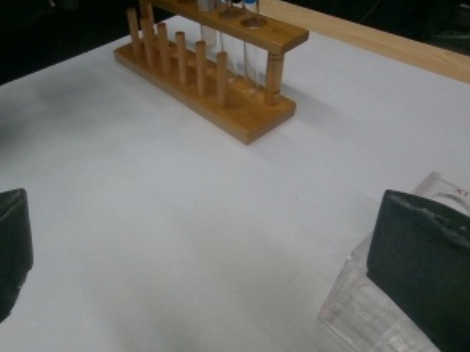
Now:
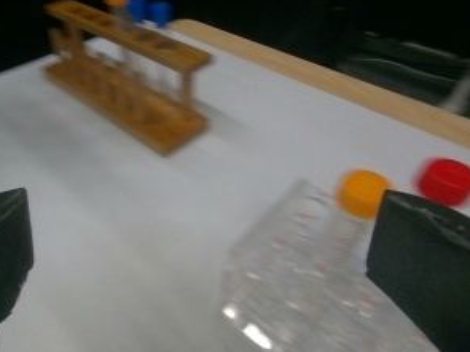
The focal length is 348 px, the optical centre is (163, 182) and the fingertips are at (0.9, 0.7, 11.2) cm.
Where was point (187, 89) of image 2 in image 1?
[275, 70]
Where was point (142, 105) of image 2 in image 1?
[223, 88]
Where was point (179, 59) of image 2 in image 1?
[270, 36]
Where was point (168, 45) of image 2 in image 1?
[256, 21]
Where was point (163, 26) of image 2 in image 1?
[253, 0]
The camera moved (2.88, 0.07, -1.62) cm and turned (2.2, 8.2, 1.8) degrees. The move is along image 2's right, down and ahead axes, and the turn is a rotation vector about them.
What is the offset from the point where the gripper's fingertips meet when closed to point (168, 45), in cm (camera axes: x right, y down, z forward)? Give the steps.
In image 1: (256, 21)
Lens distortion: small
With the camera's turn undone = (256, 21) rotated by (-2.2, -8.2, -1.8) degrees = (199, 39)
Parallax in x = 199 - 168 = 31 px
Pixels from centre = 199 - 163 = 36 px
Depth = (focal length * move right - pixels from centre * move ahead) / parallax = (348 * 2.88 - 36 * (-1.62)) / 31 = (1002.24 - (-58.32)) / 31 = 1060.56 / 31 = 34.2 cm
Right of the camera ~ 0.4 cm
Down from the camera ~ -13.6 cm
From the fingertips = (right, down, depth) - fingertips = (0.4, -13.6, 34.2) - (0.9, 0.7, 11.2) = (-0.5, -14.3, 23.0) cm
Between the fingers? no
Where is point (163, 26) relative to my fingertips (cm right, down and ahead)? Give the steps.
In image 1: (253, 0)
Lens distortion: small
With the camera's turn undone = (253, 0) rotated by (-2.2, -8.2, -1.8) degrees = (195, 19)
Parallax in x = 195 - 163 = 32 px
Pixels from centre = 195 - 163 = 32 px
Depth = (focal length * move right - pixels from centre * move ahead) / parallax = (348 * 2.88 - 32 * (-1.62)) / 32 = (1002.24 - (-51.84)) / 32 = 1054.08 / 32 = 32.9 cm
Right of the camera = (x - centre x) * depth / focal length = (163 - 163) * 32.9 / 348 = 0.0 cm
Down from the camera = (y - centre y) * depth / focal length = (26 - 182) * 32.9 / 348 = -14.7 cm
From the fingertips = (right, down, depth) - fingertips = (0.0, -14.7, 32.9) - (0.9, 0.7, 11.2) = (-0.9, -15.4, 21.7) cm
Between the fingers? no
